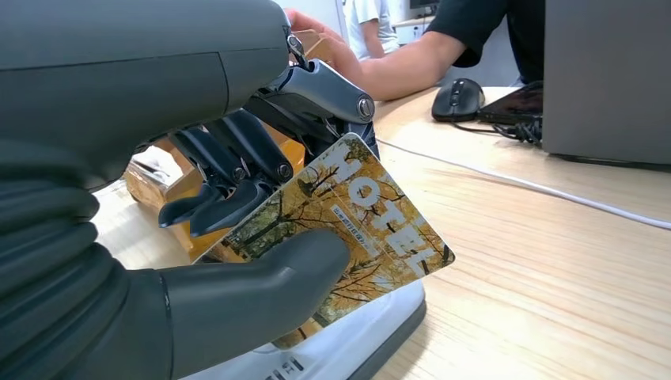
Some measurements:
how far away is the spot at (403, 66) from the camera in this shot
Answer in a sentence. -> Along the camera's viewing axis, the spot at (403, 66) is 22.2 inches out.
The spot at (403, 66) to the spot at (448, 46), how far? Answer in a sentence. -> The straight-line distance between the spot at (403, 66) and the spot at (448, 46) is 3.8 inches.
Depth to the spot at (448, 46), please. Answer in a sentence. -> The spot at (448, 46) is at a depth of 23.2 inches.
